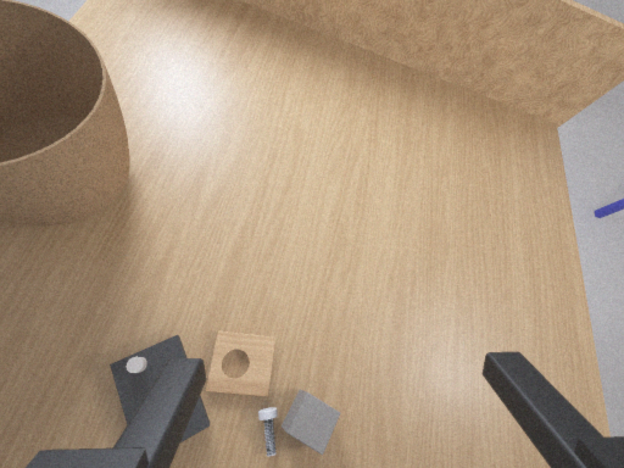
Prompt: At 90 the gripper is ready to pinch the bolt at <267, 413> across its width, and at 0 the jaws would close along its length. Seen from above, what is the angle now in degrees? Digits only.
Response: 83

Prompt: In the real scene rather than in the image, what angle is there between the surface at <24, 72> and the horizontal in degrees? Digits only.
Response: 83

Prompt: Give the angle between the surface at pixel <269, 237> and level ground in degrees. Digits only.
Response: 0

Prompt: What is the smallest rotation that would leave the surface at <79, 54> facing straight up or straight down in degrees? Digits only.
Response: 88

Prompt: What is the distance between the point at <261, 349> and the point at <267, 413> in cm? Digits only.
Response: 7

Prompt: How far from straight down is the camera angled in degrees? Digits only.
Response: 26

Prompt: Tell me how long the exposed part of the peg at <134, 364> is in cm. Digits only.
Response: 2

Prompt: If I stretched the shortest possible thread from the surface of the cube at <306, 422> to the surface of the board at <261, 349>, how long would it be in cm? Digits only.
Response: 3

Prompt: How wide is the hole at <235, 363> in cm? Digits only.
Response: 3

